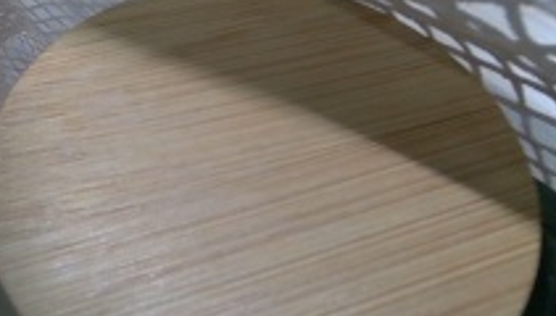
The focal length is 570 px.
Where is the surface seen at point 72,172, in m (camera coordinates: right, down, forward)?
(-0.021, 0.002, 0.057)

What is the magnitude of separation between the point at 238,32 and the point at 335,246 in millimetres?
28

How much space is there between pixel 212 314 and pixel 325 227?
1.4cm

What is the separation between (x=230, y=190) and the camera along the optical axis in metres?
0.058

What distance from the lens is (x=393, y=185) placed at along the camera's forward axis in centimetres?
6.2

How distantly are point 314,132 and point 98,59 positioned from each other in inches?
1.04

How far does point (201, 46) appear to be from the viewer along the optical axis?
0.067 meters

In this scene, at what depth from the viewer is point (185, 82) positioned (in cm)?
6.5

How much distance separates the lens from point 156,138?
0.060 m

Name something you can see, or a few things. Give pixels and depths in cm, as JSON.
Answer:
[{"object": "wooden disc", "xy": [259, 217], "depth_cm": 5.8}]

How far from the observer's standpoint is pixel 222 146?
0.061 meters

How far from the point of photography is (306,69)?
6.8cm

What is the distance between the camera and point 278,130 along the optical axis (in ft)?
0.206

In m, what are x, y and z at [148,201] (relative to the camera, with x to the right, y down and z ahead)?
(-0.013, 0.004, 0.057)
